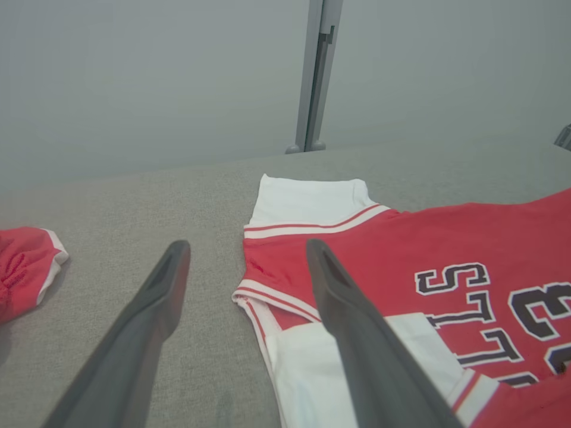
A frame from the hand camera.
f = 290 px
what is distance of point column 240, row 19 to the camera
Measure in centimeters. Approx. 55.5 centimeters.
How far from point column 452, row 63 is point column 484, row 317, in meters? Approx. 0.748 meters.
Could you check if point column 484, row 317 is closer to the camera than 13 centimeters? No.
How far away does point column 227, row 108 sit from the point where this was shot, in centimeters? Approx. 64.6 centimeters.
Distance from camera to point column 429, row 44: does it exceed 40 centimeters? Yes.
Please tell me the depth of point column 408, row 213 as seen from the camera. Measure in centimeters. Approx. 30.3 centimeters.
